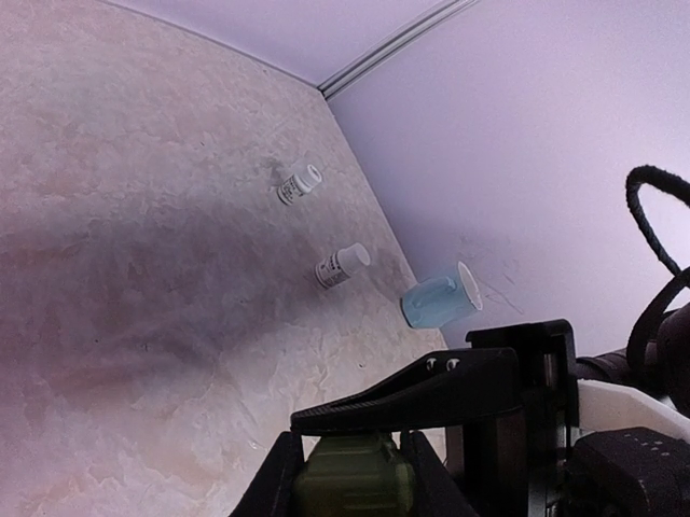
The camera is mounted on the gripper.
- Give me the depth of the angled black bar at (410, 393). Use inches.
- About 4.6 in.
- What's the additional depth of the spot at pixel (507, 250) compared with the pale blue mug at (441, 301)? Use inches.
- About 6.0 in.
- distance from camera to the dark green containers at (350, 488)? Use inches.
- About 2.6 in.
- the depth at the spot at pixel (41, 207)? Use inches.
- About 7.9 in.
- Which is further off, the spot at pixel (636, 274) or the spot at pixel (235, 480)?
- The spot at pixel (636, 274).
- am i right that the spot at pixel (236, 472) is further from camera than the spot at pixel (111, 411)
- Yes.
